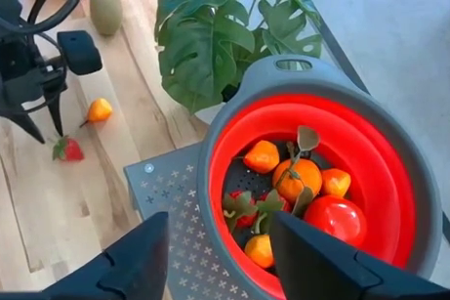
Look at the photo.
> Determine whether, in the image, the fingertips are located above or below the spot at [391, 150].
The fingertips appear below the spot at [391, 150] in the image.
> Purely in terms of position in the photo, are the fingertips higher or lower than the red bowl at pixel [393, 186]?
In the photo, the fingertips appear lower than the red bowl at pixel [393, 186].
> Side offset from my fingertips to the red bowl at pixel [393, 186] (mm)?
The lateral move that lines the hand up with the red bowl at pixel [393, 186] is 166 millimeters right.
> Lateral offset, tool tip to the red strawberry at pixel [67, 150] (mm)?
The TCP must translate sideways to align with the red strawberry at pixel [67, 150], by 188 millimeters left.
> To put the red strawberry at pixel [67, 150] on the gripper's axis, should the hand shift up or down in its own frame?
In the gripper frame, pointing straight at the red strawberry at pixel [67, 150] requires the gripper to move down.
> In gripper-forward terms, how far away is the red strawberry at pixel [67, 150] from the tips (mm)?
Measured along the approach axis, the fingertips are short of the red strawberry at pixel [67, 150] by 323 millimeters.
